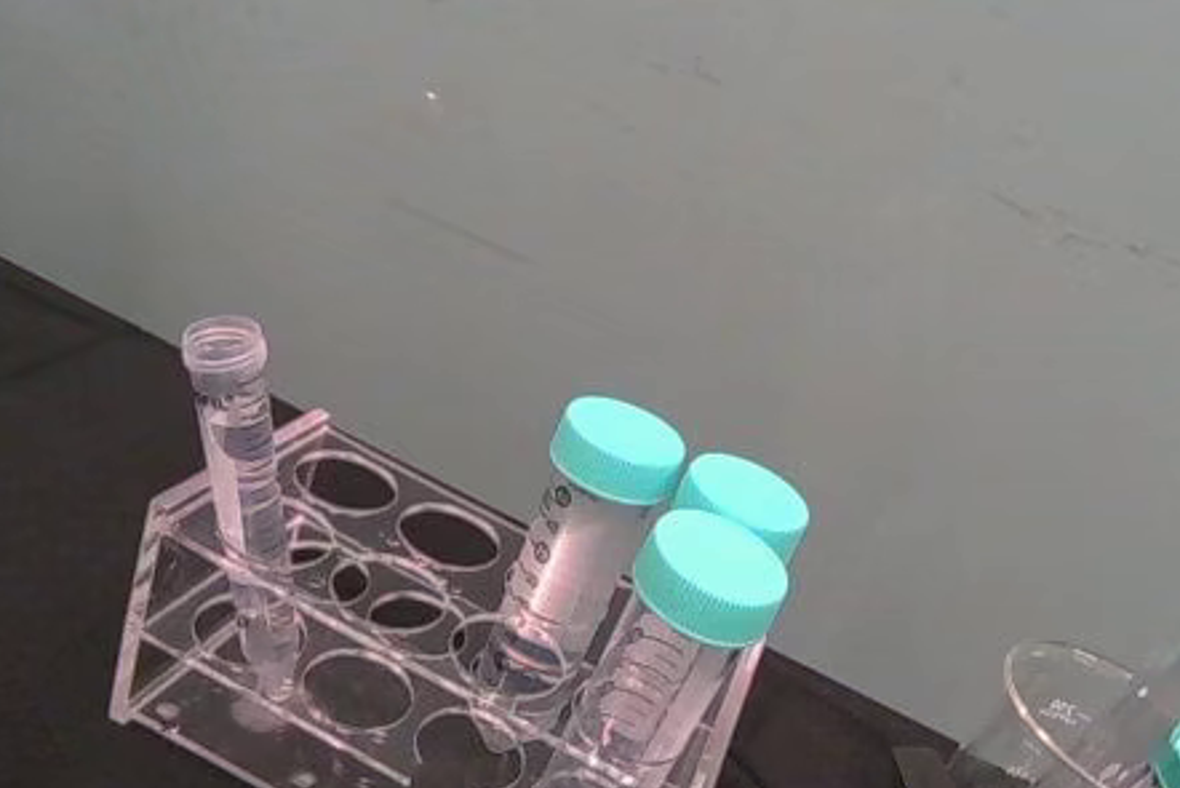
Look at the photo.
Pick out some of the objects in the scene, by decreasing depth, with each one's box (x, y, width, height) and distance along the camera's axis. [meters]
- centrifuge tube with teal cap: [673, 451, 136, 113], 0.268 m
- centrifuge tube with teal cap: [478, 395, 208, 302], 0.262 m
- clear plastic test tube: [182, 315, 120, 385], 0.239 m

